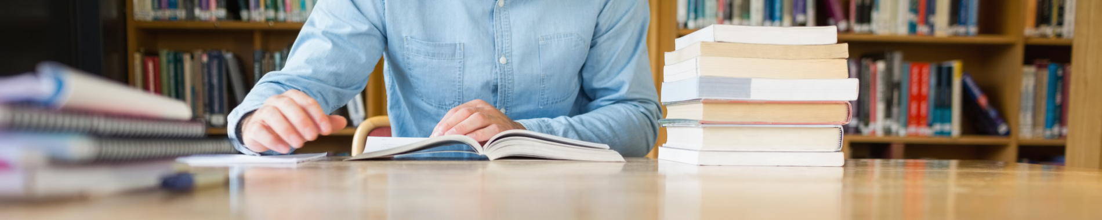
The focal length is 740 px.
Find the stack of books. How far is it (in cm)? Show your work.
Position in the image: (757, 97)
Endpoints: (662, 101), (856, 90)
Apparent size = sqrt((856 - 662)^2 + (101 - 90)^2) = 194 px
Physical size: about 24.5 cm
Depth = focal length * physical size / apparent size = 740 * 24.5 / 194 = 93.5 cm
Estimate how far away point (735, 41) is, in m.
0.925
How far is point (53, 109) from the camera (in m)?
0.507
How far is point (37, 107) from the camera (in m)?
0.504
